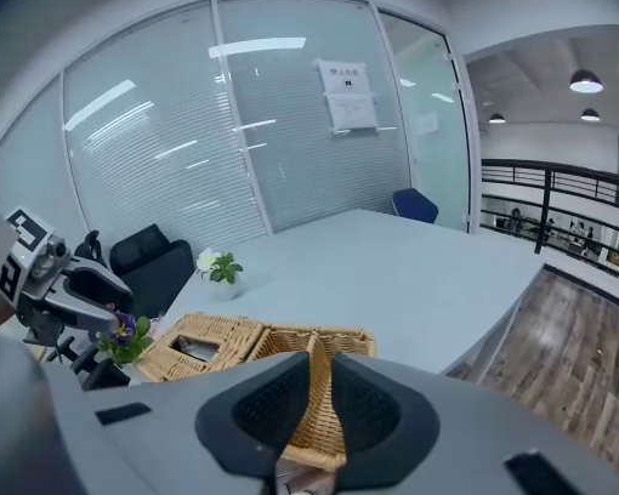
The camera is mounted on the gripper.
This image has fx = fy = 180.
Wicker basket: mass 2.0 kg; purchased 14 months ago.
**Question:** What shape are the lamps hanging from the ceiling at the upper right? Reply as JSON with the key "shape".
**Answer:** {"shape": "dome"}

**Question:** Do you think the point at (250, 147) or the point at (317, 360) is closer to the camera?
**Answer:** The point at (317, 360) is in front.

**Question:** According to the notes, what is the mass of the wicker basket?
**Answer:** The wicker basket has a mass of 2.0 kg.

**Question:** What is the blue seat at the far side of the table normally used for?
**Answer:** It is normally used for sitting on.

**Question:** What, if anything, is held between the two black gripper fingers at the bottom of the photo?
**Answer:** Nothing visible

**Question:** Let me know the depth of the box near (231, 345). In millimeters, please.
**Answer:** It's 192 mm away.

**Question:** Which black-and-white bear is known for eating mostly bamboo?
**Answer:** The giant panda

